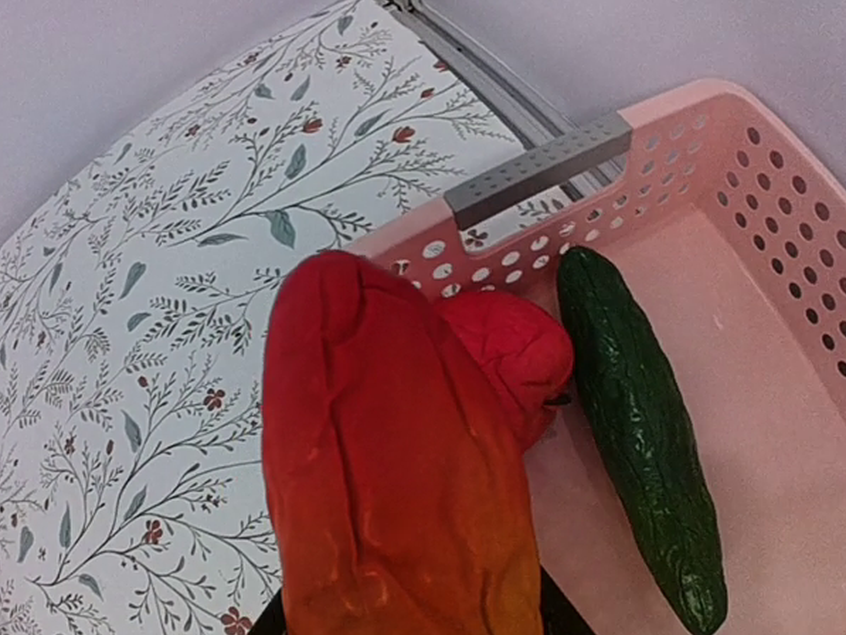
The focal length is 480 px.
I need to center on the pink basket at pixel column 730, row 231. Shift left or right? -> right
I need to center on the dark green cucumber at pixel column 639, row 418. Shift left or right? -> right
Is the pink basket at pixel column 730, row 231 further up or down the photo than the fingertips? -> up
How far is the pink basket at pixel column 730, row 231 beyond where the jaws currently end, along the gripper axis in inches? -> 5.9 inches
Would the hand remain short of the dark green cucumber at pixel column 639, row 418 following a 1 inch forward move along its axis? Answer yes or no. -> yes
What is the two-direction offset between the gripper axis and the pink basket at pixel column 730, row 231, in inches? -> 6.5 inches to the right, 1.8 inches up
